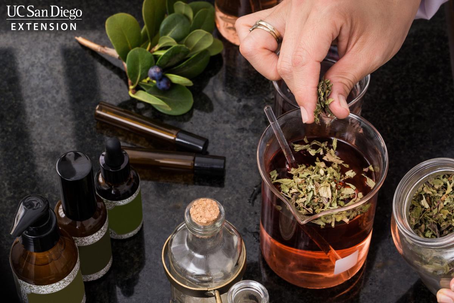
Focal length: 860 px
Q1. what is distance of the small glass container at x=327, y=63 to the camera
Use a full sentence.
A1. The small glass container at x=327, y=63 sits 72.5 centimeters from the camera.

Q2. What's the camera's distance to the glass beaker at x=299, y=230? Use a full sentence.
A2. The glass beaker at x=299, y=230 is at a depth of 61.9 centimeters.

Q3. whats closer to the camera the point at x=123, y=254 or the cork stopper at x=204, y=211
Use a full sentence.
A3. Checking the point at x=123, y=254 against the cork stopper at x=204, y=211, the one with less depth is the cork stopper at x=204, y=211.

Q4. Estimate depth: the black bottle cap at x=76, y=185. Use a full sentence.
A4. The depth at the black bottle cap at x=76, y=185 is 58.5 centimeters.

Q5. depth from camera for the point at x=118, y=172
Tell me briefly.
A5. The depth of the point at x=118, y=172 is 63.5 centimeters.

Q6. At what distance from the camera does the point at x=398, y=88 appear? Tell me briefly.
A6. The depth at the point at x=398, y=88 is 81.3 centimeters.

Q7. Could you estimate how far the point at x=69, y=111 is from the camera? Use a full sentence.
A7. The point at x=69, y=111 has a depth from the camera of 79.1 centimeters.

